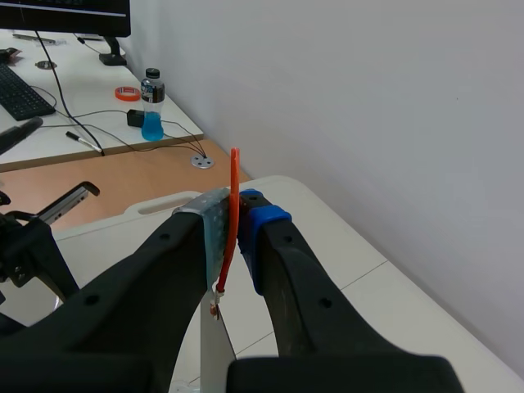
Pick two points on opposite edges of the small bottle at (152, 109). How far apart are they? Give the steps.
True size ≈ 22.2 cm
Endpoints: (152, 68), (153, 140)
Size in the image = √((153 − 152)² + (140 − 68)²) = 72 px
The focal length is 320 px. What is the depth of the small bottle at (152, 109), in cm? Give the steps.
Depth = focal length × true size ÷ size in the image = 320 × 22.2 ÷ 72 = 98.7 cm
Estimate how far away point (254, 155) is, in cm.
97.0
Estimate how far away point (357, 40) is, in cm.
61.6
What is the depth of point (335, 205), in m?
0.772
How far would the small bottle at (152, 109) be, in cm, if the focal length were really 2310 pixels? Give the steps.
Depth = focal length × true size ÷ size in the image = 2310 × 22.2 ÷ 72 = 712.2 cm
